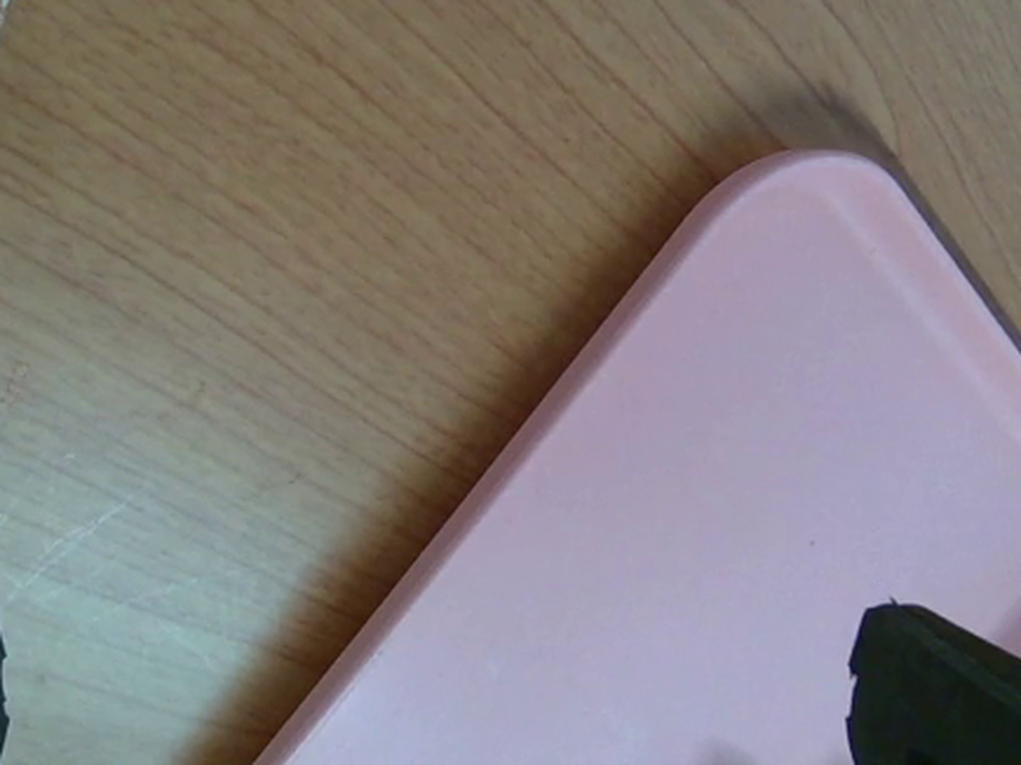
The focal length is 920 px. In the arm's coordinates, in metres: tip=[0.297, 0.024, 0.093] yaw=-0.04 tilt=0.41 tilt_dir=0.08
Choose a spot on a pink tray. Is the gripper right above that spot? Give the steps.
Pink tray: at (801, 432)
Where the gripper would land: (249, 367)
Offset right in the picture ≈ 0.132 m
Offset up in the picture ≈ -0.040 m
Picture right, in the arm's axes = (cos(yaw), sin(yaw)) = (cos(-0.04), sin(-0.04)) = (0.999, -0.040)
Picture up, in the arm's axes = (-sin(yaw), cos(yaw)) = (0.040, 0.999)
Move = offset right × picture right + offset up × picture up = 0.132 × (0.999, -0.040) + (-0.040) × (0.040, 0.999) = (0.130, -0.045) m
New position = tip + move = (0.297, 0.024) + (0.130, -0.045) = (0.427, -0.021) m
Length of the move = √(0.130² + (-0.045)²) = 0.138 m
Lined up (within 0.02 m)? 0.138 ≥ 0.02, so no
